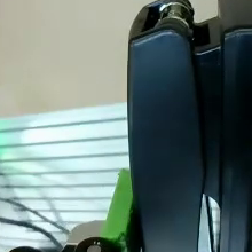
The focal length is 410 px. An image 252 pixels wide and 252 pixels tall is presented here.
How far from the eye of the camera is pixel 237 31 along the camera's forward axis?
3.50 inches

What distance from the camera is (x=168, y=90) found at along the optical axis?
99mm

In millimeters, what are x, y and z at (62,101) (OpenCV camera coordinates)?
(-60, -22, 389)

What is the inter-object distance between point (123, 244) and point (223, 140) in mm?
40

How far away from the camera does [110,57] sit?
0.344 metres

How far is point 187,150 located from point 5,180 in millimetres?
667

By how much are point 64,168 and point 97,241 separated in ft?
1.826

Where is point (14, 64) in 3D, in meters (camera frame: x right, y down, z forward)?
(-0.105, -0.056, 0.381)

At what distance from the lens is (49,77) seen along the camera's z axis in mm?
376

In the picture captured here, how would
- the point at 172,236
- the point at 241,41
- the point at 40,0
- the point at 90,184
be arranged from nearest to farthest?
the point at 241,41, the point at 172,236, the point at 40,0, the point at 90,184

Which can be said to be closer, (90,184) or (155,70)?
(155,70)

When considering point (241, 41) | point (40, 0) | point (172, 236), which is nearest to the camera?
point (241, 41)

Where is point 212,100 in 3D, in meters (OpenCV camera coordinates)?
(0.021, -0.006, 0.101)

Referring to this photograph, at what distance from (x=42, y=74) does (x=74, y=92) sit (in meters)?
0.033

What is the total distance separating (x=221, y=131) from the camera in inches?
4.01

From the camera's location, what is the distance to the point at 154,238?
0.403 feet

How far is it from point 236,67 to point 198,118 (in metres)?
0.016

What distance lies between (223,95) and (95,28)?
0.250 meters

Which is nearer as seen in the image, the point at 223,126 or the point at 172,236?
the point at 223,126

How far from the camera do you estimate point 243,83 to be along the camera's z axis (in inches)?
3.68

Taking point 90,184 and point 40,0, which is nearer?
point 40,0

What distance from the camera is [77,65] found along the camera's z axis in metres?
0.359

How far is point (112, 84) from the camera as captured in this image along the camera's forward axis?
1.182 ft
